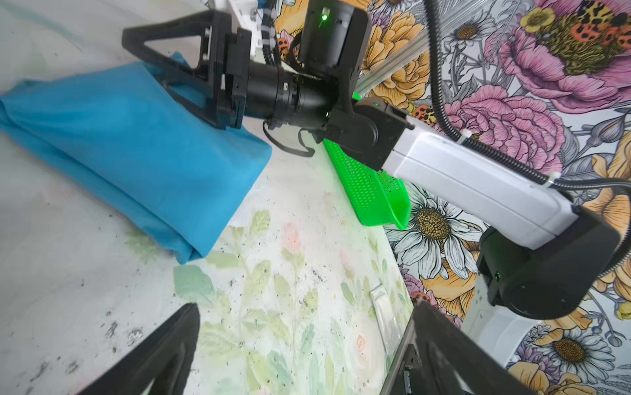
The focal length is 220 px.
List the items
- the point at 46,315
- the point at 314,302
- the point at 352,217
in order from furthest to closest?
the point at 352,217
the point at 314,302
the point at 46,315

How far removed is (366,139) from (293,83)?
10.0 centimetres

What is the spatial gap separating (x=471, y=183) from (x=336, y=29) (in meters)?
0.210

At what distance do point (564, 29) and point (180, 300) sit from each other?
0.946 metres

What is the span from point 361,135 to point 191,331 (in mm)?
216

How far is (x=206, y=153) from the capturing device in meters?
0.233

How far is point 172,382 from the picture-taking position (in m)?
0.080

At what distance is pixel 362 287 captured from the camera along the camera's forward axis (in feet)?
1.538

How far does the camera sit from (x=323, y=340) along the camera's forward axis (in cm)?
32.4

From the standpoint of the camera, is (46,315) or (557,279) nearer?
(46,315)

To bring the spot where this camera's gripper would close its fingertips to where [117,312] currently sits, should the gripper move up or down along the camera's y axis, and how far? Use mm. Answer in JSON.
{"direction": "down", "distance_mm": 36}

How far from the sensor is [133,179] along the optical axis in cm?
19.4

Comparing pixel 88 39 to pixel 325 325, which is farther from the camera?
pixel 325 325

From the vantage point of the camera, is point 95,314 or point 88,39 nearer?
point 95,314

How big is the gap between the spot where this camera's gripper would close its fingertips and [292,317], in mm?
227

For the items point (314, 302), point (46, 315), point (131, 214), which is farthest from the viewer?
point (314, 302)

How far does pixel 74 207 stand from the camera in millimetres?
171

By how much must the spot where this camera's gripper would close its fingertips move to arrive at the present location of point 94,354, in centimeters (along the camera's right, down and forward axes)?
(-14.7, 5.4, 5.6)

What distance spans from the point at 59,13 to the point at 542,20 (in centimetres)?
94.5

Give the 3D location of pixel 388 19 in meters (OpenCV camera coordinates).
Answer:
(0.223, -0.446, 0.616)

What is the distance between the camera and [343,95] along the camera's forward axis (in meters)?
0.236

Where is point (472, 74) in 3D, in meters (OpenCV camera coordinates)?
(0.482, -0.321, 0.652)

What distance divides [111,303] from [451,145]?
0.335 m

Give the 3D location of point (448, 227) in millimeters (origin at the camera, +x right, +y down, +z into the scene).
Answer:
(434, 106, 685)

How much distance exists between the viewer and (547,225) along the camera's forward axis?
23.1 centimetres

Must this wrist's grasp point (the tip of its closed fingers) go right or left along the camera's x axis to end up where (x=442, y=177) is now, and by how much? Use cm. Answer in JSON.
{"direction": "right", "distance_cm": 15.3}

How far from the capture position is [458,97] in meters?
0.670
